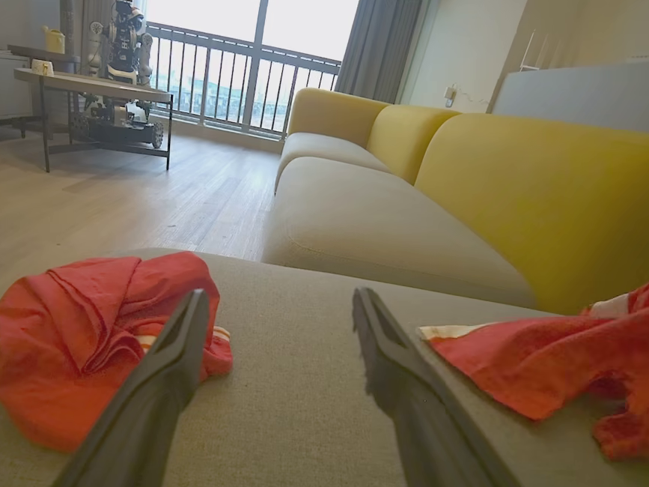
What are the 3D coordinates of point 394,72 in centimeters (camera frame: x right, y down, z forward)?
(60.7, -152.5, 334.9)

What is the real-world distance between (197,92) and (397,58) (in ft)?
6.183

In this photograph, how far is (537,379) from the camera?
35.8 centimetres

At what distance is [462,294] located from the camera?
2.638 ft

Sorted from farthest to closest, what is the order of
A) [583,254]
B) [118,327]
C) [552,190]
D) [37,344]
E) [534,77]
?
[534,77], [552,190], [583,254], [118,327], [37,344]

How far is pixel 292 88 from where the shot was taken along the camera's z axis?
349.6 cm

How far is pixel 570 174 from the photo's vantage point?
842mm

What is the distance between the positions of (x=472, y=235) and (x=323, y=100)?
1.956 meters

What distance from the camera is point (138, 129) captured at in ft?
8.003

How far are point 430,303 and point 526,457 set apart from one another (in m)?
0.233

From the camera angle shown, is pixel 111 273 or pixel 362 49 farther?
pixel 362 49

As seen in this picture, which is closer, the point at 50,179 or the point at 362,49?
the point at 50,179

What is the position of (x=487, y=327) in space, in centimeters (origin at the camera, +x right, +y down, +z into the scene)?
(16.9, 8.8, 40.9)

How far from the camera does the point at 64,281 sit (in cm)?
27.5

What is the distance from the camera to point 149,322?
279 millimetres

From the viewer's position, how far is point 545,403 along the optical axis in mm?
350

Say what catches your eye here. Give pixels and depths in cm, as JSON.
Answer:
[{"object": "jersey", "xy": [614, 358], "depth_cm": 35.1}]

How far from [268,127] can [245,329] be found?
11.532ft
